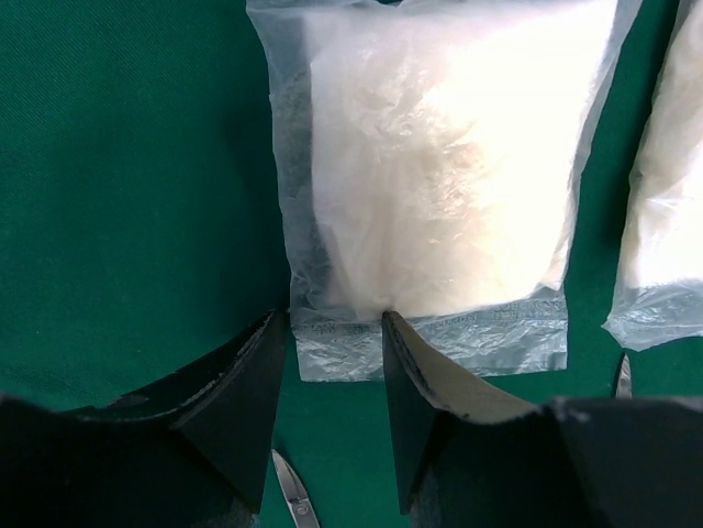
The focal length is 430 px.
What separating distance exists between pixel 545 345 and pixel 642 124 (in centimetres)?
8.3

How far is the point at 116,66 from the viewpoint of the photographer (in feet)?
0.36

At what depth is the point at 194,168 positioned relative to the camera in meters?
0.12

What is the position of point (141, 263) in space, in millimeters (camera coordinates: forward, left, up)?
(134, 65, 2)

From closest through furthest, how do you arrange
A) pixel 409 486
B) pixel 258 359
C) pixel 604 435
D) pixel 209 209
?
pixel 604 435 → pixel 409 486 → pixel 258 359 → pixel 209 209

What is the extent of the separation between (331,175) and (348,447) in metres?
0.12

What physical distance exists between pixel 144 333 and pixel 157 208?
0.05 m

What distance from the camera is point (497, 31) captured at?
9.8 centimetres

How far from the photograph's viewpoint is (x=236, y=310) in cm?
14.5

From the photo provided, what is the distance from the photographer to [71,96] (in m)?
0.11

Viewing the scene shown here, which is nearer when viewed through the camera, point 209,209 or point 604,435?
point 604,435

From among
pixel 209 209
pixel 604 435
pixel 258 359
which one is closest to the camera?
pixel 604 435

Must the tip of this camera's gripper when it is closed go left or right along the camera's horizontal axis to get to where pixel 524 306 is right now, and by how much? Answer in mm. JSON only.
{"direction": "right", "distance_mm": 68}

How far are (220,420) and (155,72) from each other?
0.292ft

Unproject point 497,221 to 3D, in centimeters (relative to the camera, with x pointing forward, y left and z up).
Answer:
(12.0, -4.1, 1.3)

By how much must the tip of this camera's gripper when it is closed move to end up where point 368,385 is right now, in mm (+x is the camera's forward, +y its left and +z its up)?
(19, -13, -28)

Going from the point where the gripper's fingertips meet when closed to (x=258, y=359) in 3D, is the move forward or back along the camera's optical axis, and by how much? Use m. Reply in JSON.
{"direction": "back", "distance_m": 0.043}

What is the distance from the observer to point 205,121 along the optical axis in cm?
11.7

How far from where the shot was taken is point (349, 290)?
13.2 centimetres

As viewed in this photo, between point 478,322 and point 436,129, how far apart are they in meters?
0.08

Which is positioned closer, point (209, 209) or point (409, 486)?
point (409, 486)

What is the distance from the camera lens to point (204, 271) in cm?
13.7

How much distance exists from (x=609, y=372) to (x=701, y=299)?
6.1cm

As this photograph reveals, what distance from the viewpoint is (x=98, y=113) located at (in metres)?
0.11

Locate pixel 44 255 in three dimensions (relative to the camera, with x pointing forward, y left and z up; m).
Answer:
(0.128, 0.092, 0.004)

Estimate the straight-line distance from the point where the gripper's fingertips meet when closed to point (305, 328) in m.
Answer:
0.01

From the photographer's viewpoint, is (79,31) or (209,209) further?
(209,209)
